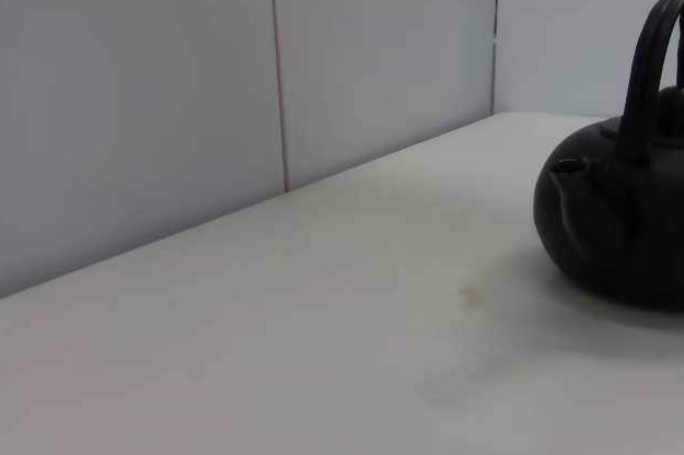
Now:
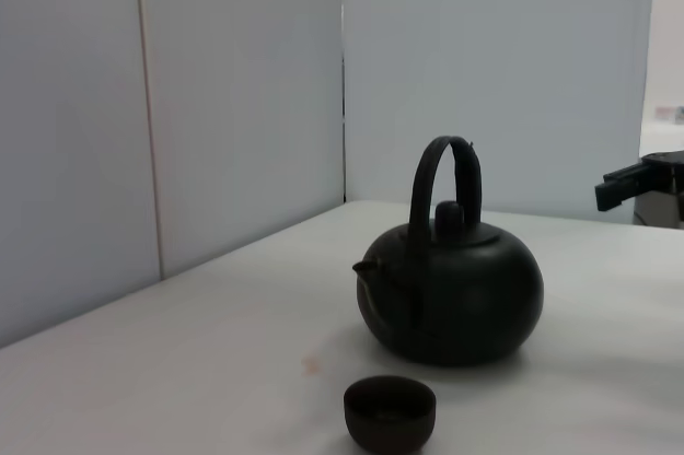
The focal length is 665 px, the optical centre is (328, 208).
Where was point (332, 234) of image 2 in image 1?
[480, 147]
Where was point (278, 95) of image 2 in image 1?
out of view
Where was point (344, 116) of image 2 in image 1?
[496, 10]
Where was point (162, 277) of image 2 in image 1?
[287, 188]
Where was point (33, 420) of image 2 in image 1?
[139, 342]
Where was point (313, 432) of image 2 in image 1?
[485, 386]
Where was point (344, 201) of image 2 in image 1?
[492, 113]
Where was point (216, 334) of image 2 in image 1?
[350, 253]
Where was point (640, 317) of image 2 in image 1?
out of view
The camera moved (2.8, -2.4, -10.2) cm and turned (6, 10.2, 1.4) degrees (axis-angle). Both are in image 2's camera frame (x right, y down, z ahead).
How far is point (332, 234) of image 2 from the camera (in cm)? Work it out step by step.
Match in image 1: (480, 147)
Lens distortion: small
Without the rotation = (480, 147) rotated by (-6, -10.2, -1.4) degrees = (358, 215)
Disparity in x = 358 - 332 = 26 px
Pixels from centre = 358 - 328 = 30 px
Depth = (focal length * move right - pixels from centre * move ahead) / disparity = (665 * 2.8 - 30 * (-10.2)) / 26 = (1862 - (-306)) / 26 = 2168 / 26 = 83.4 cm
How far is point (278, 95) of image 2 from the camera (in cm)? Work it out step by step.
Match in image 1: out of view, so can't triangulate
Estimated depth: about 82.0 cm
